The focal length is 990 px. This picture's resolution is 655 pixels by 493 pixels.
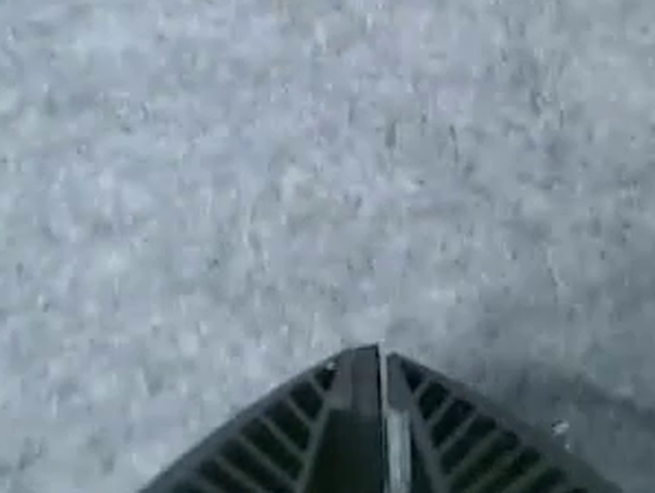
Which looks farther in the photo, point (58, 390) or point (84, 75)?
point (84, 75)

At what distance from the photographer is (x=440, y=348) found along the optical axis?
19.3 centimetres

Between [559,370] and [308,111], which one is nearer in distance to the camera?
[559,370]

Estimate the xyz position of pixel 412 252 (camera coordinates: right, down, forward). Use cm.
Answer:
(1.7, 0.1, 20.3)

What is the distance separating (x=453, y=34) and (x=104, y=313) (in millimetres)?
101

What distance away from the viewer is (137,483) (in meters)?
0.184

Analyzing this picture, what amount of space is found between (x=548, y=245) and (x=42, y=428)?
0.103m

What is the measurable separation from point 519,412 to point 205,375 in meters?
0.060

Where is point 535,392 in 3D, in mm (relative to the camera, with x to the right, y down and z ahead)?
(40, 28, 187)

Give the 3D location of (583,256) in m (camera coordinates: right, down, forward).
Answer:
(0.053, 0.002, 0.200)

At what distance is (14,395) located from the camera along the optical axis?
0.193m

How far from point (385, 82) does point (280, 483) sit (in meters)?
0.138

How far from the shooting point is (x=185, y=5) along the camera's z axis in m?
0.238

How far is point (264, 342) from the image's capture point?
19.5cm

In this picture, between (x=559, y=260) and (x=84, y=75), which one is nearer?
(x=559, y=260)

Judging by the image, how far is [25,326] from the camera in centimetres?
19.9

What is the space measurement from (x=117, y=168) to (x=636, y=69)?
11.9cm

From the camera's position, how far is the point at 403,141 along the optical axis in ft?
0.709

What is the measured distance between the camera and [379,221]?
0.678 feet

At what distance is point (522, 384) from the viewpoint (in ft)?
0.618

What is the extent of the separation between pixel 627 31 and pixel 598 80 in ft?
0.057
